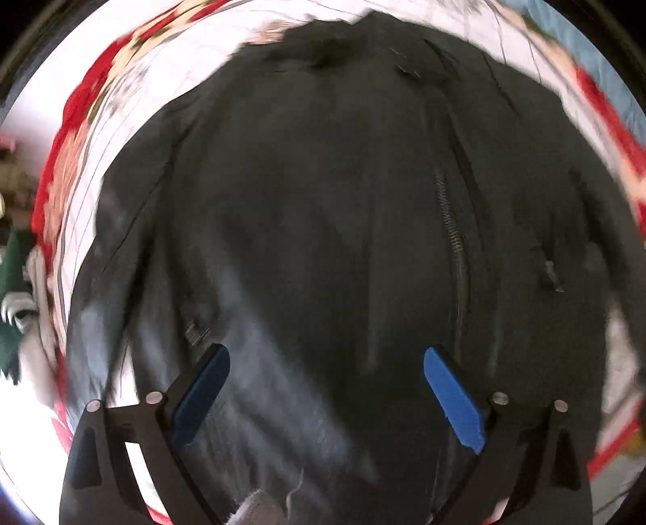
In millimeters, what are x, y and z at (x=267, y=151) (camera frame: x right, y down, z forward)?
(-51, -109, 203)

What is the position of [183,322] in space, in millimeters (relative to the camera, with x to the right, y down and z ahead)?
(-129, 46, 199)

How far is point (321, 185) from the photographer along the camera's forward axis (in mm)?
188

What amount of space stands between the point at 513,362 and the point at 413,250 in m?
0.116

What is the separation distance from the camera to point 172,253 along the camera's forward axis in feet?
0.688

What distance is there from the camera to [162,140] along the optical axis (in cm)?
23.8

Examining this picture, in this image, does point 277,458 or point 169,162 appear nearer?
point 277,458

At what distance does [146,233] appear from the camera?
221 mm

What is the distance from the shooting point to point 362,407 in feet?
0.528

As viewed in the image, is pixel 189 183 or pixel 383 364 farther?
pixel 189 183

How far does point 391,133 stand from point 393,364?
184 millimetres

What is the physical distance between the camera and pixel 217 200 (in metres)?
0.207

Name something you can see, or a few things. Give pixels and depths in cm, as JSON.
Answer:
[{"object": "black leather jacket", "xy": [323, 226], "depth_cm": 18.3}]

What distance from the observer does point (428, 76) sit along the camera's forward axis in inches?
7.10

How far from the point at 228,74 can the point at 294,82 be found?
0.116 metres

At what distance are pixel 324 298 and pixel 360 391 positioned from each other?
73 mm

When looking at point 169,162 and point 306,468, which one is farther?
point 169,162

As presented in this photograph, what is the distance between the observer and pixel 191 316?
19.8 centimetres
